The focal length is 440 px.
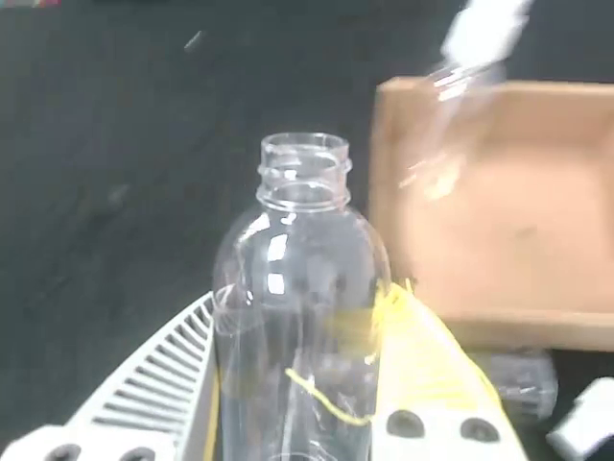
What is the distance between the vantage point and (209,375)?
96 millimetres

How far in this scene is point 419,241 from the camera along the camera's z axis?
300mm

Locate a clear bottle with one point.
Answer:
(299, 279)

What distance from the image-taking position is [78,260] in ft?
1.007

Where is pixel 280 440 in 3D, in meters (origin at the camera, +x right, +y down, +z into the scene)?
(-0.004, 0.049, 0.101)

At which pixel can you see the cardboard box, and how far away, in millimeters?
(498, 316), 228 millimeters

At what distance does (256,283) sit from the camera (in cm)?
9.9

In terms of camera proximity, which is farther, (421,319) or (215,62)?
(215,62)

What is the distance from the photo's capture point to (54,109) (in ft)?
1.252

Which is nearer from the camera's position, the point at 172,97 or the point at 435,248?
the point at 435,248

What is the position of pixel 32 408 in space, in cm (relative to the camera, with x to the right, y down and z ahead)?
(-15.6, 10.8, 25.8)

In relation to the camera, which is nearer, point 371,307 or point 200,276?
point 371,307

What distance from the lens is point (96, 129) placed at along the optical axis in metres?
0.366

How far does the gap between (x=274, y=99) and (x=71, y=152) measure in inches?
6.77

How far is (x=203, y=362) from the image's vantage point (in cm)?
9.5

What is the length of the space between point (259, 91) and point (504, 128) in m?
0.195

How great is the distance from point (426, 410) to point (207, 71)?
370mm

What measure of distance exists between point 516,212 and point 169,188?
253 mm

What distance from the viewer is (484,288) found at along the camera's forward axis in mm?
283
